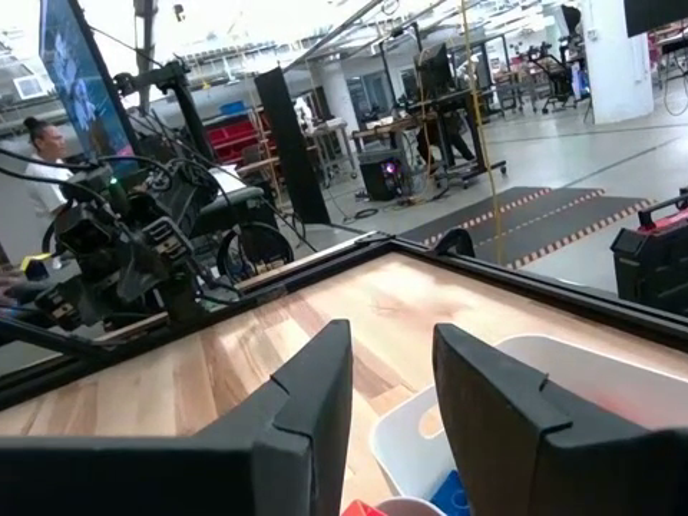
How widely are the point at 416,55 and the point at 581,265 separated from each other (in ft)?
9.444

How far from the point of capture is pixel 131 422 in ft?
1.631

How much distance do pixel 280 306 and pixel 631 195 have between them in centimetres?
319.8

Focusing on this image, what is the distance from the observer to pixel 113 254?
53.6 cm

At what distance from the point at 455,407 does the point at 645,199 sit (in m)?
3.511

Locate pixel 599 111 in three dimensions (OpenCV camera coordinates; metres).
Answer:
(2.716, -1.560, 4.881)

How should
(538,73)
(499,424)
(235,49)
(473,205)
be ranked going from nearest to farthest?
(499,424) → (473,205) → (235,49) → (538,73)

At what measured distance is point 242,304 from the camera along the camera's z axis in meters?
0.735

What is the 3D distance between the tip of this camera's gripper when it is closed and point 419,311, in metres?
0.457

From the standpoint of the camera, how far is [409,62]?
4.916 meters

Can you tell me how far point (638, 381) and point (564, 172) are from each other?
163.00 inches

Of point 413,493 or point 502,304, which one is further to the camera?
point 502,304

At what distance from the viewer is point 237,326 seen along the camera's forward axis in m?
0.674

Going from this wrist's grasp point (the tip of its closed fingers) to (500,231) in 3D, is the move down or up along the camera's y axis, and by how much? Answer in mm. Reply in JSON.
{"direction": "up", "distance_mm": 201}

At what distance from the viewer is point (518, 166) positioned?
180.21 inches

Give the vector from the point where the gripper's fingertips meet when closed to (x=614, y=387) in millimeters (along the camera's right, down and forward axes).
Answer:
(140, 54, 149)

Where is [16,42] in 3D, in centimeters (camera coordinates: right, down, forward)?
(-288.8, -190.2, 412.5)

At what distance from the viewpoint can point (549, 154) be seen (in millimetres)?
4673

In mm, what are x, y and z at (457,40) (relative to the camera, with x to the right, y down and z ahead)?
(1179, -2244, 4790)

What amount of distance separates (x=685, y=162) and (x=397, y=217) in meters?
2.278

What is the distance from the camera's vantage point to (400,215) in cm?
437.3

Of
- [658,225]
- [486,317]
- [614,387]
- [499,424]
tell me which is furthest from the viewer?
[658,225]

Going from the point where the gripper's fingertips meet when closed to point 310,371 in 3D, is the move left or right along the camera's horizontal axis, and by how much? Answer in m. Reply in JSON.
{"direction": "left", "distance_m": 0.018}

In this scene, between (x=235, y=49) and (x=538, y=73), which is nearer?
(x=235, y=49)

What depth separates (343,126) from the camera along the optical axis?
4847 mm

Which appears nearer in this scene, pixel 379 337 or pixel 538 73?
pixel 379 337

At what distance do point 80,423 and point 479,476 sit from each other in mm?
571
